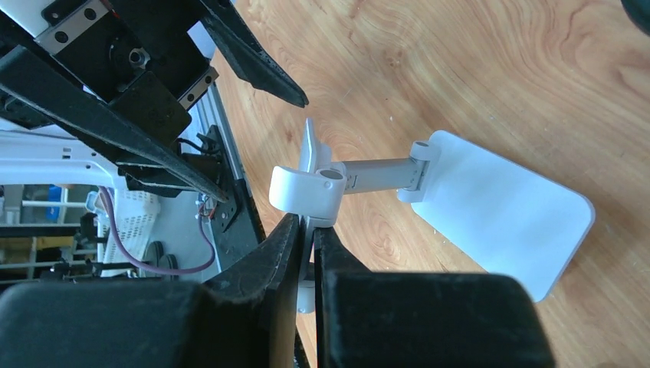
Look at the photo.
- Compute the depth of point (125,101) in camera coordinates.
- 0.206 m
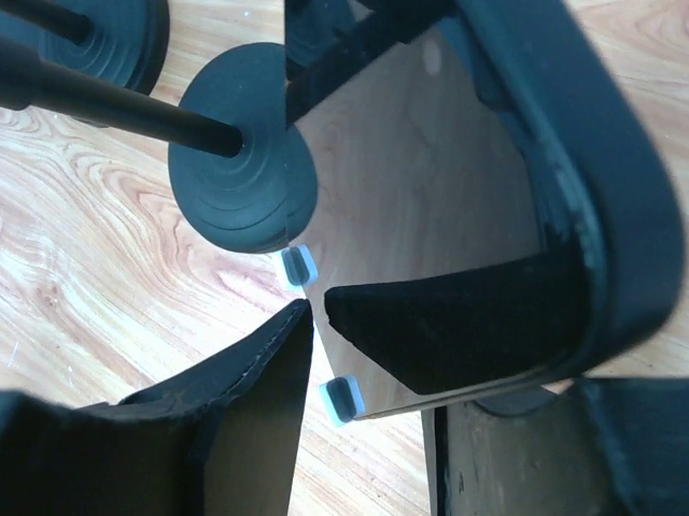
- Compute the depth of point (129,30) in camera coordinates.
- 0.293 m
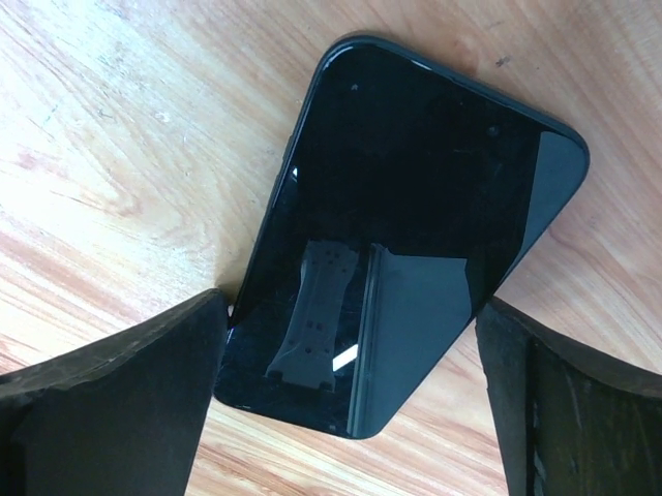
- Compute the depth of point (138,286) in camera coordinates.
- 0.155 m
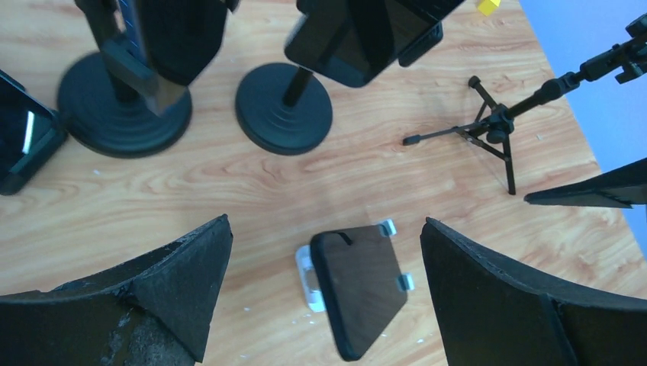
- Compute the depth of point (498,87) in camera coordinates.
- 0.544 m
